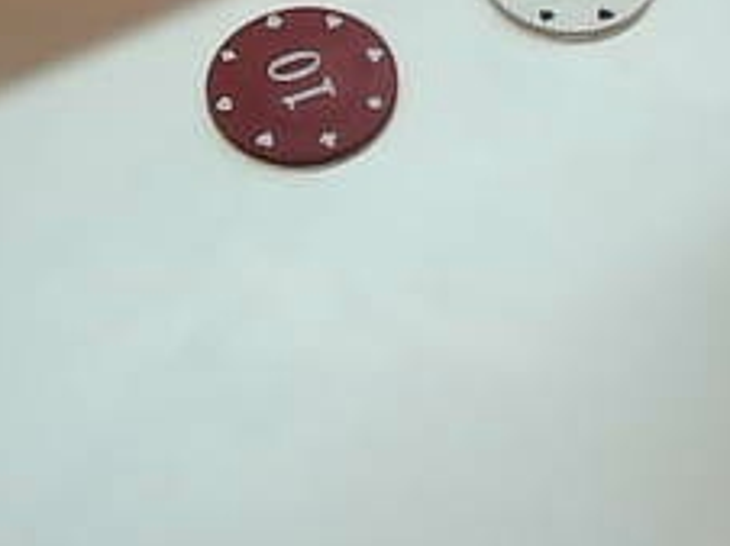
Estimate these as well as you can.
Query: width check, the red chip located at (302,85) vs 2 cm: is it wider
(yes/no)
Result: yes
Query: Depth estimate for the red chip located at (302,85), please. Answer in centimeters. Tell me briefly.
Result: The red chip located at (302,85) has a depth from the camera of 28.9 cm.
